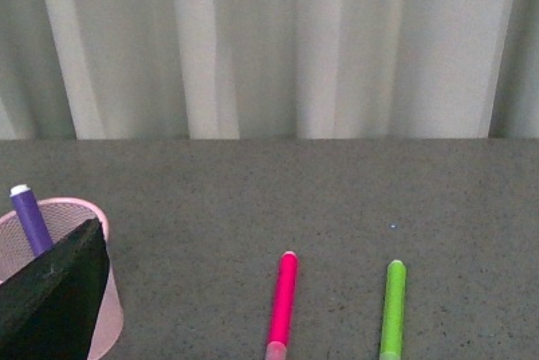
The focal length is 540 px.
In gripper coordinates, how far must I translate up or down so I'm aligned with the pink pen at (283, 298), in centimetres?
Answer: Down: 27.4 cm
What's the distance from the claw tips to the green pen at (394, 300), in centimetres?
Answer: 36.3 cm
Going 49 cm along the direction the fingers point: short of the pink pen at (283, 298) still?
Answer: No
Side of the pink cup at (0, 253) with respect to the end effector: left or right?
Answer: Left
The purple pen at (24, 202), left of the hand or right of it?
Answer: Left
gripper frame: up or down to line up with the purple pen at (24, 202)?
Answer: Down
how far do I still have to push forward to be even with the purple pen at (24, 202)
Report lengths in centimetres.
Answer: 20.3 cm
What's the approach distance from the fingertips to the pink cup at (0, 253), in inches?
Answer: 8.1 in
